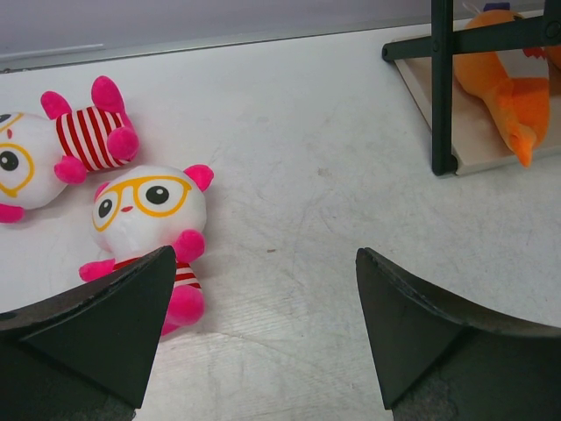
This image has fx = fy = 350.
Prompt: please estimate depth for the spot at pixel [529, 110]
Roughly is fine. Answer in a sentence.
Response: From the viewpoint of this photo, the spot at pixel [529, 110] is 42 centimeters away.

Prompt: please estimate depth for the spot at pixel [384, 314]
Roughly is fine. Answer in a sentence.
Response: From the viewpoint of this photo, the spot at pixel [384, 314] is 11 centimeters away.

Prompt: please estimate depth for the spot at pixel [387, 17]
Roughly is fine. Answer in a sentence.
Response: From the viewpoint of this photo, the spot at pixel [387, 17] is 60 centimeters away.

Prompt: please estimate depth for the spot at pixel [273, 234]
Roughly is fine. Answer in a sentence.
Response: From the viewpoint of this photo, the spot at pixel [273, 234] is 42 centimeters away.

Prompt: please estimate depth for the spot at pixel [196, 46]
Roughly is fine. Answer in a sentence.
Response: From the viewpoint of this photo, the spot at pixel [196, 46] is 56 centimeters away.

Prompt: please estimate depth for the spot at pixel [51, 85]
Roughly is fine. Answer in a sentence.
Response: From the viewpoint of this photo, the spot at pixel [51, 85] is 51 centimeters away.

